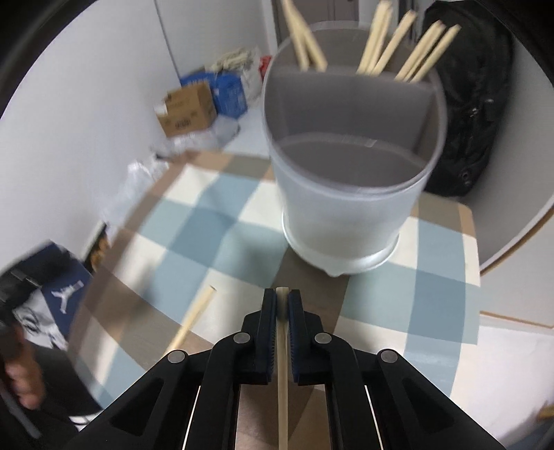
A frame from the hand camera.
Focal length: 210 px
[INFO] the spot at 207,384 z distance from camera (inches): 2.1
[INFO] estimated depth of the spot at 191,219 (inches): 9.6
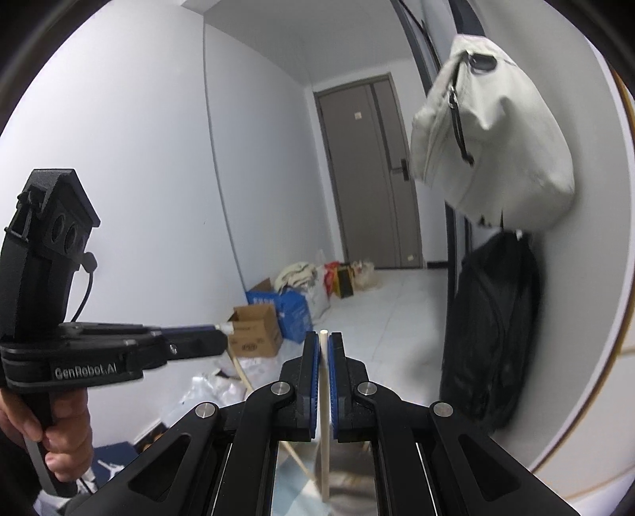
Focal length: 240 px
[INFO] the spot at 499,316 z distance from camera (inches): 11.5
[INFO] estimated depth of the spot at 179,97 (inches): 35.1
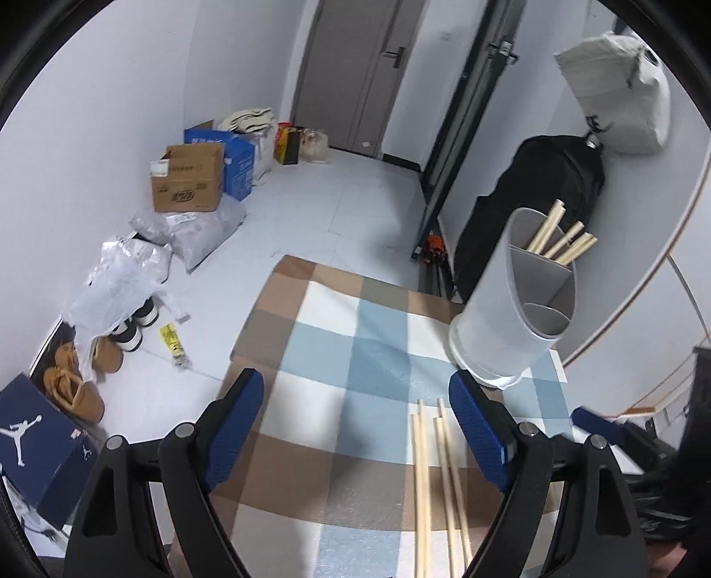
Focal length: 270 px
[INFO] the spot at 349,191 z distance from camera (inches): 60.9
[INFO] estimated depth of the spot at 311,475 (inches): 7.2
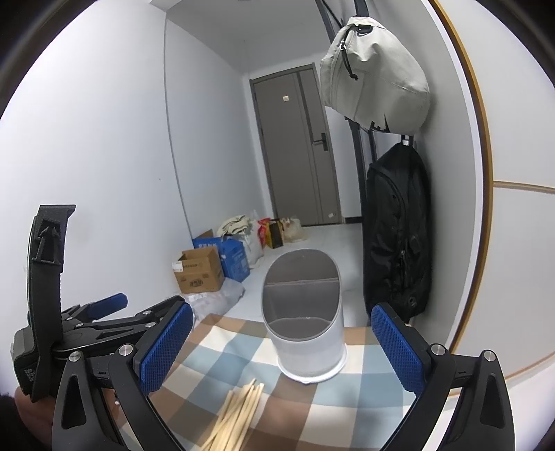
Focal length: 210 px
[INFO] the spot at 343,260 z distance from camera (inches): 62.2
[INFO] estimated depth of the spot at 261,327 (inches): 16.6
